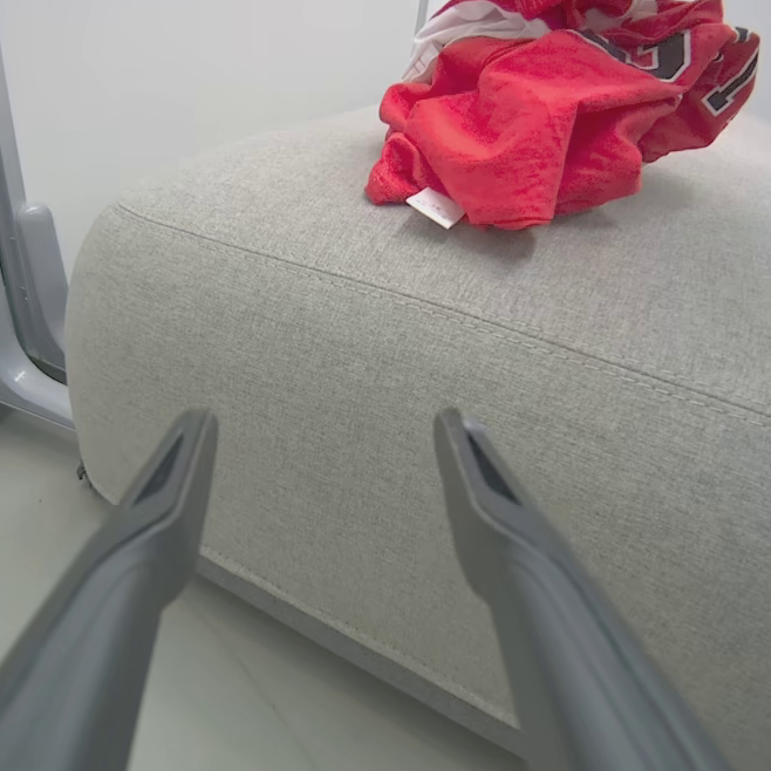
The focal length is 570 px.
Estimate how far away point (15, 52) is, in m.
0.51
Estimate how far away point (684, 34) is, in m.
0.29
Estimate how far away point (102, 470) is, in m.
0.41
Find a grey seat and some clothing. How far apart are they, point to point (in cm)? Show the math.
Grey seat: at (649, 368), depth ≈ 23.3 cm
Clothing: at (555, 96), depth ≈ 25.0 cm
Gap in the image plane ≈ 12.5 cm
Depth gap = 25.0 − 23.3 = 1.7 cm
Distance = √(gap in the image plane² + depth gap²) = √(12.5² + 1.7²) = 12.6 cm
